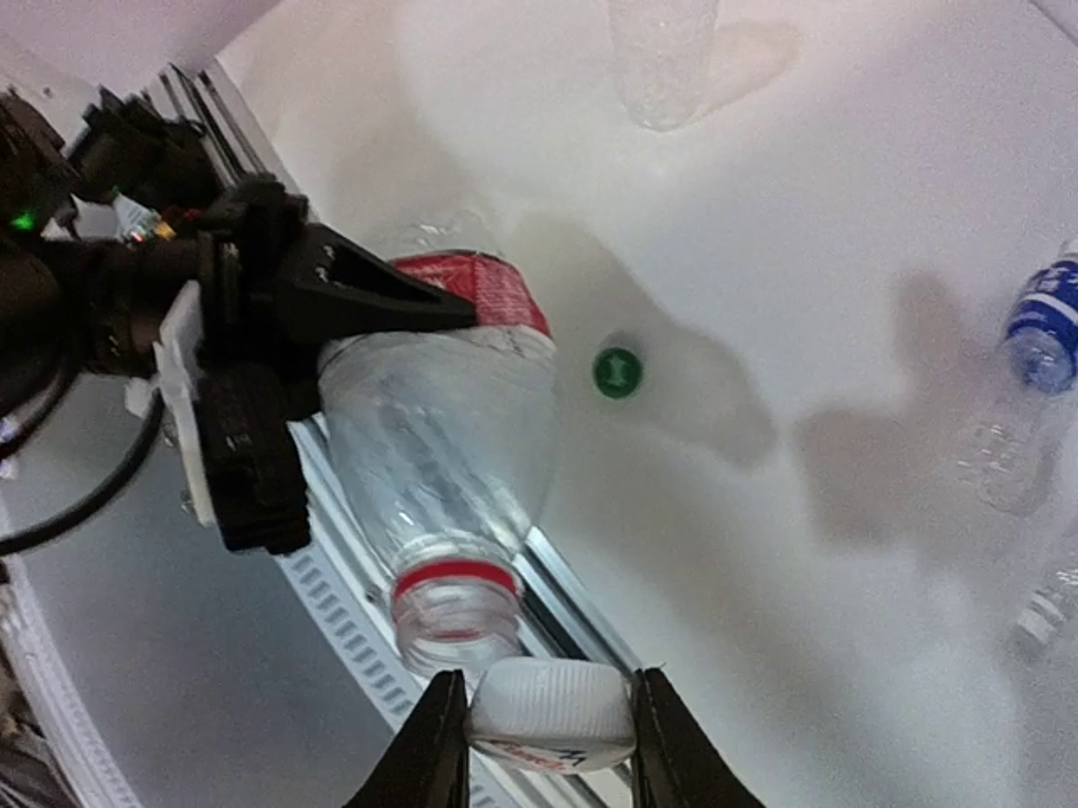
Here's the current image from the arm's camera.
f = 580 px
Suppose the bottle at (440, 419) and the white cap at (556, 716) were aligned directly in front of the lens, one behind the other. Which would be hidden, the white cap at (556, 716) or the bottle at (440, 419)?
the bottle
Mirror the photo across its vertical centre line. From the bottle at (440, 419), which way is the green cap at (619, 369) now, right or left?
left
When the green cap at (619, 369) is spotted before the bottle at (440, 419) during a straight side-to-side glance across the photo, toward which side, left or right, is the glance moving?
left
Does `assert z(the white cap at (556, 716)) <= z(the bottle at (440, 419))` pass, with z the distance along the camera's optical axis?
yes
